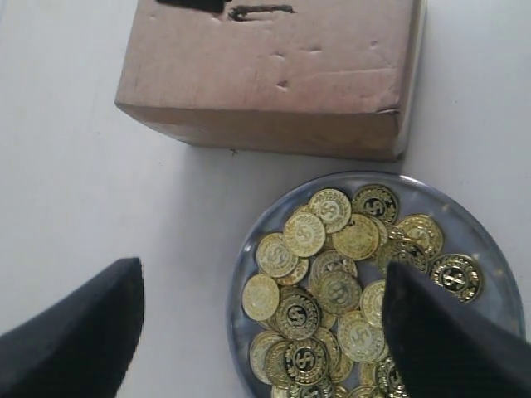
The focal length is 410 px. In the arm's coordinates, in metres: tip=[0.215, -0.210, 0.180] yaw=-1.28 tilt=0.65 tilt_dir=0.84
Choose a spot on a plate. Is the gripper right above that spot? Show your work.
Plate: pixel (250, 249)
Where the gripper would land: (366, 269)
Gap right in the picture: about -0.091 m
Gap up in the picture: about 0.015 m
Picture right, in the arm's axes = (cos(yaw), sin(yaw)) = (cos(-1.28), sin(-1.28)) = (0.287, -0.958)
Picture up, in the arm's axes = (-sin(yaw), cos(yaw)) = (0.958, 0.287)
Move = gap right * picture right + gap up * picture up = -0.091 * (0.287, -0.958) + 0.015 * (0.958, 0.287) = (-0.012, 0.091) m
Target = tip + move = (0.215, -0.210) + (-0.012, 0.091) = (0.203, -0.119) m
Length of the move = sqrt((-0.012)^2 + 0.091^2) = 0.092 m
Lined up (within 0.02 m)? 0.092 >= 0.02, so no
